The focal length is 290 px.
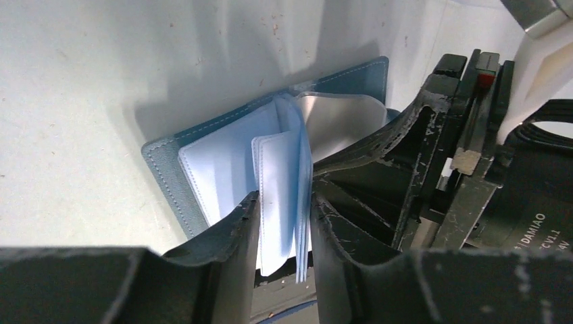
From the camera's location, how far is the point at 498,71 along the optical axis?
0.404ft

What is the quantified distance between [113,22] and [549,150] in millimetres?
181

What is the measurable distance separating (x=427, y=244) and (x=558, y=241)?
4.4 cm

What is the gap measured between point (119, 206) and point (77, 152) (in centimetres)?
3.8

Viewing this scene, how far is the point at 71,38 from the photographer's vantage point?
11.4 centimetres

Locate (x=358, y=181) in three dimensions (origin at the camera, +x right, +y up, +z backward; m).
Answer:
(0.039, -0.011, -0.163)

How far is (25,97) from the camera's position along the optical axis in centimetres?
11.7

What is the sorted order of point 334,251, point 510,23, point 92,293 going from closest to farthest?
point 92,293, point 334,251, point 510,23

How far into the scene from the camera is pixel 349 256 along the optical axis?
0.226ft

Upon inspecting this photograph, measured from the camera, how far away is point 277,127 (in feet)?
0.578

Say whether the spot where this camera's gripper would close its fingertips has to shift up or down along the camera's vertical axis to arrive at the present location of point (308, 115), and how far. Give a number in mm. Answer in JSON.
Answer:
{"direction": "up", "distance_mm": 47}

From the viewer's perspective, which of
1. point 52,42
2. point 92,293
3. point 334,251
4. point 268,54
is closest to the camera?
point 92,293

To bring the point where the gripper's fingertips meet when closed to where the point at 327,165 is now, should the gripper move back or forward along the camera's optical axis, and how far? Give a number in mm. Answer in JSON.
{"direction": "forward", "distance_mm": 23}

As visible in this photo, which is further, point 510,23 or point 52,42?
point 510,23

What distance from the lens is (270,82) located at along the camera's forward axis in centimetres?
16.4

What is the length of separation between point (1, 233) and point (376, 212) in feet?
0.615

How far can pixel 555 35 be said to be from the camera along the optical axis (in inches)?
3.16

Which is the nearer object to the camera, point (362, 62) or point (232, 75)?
point (232, 75)

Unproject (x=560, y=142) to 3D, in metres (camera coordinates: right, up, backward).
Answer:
(0.108, 0.008, -0.114)

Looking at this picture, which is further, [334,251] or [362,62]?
[362,62]

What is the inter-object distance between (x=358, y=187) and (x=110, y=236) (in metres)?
0.145

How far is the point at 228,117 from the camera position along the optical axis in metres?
0.162

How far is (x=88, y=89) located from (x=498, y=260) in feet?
0.496

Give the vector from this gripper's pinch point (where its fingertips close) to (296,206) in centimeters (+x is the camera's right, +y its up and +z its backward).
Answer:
(0.6, -0.5, -0.6)

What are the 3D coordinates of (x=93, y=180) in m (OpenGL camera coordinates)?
(-0.099, -0.009, -0.146)

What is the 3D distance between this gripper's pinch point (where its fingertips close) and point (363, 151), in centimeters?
4.8

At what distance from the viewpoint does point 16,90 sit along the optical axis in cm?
11.5
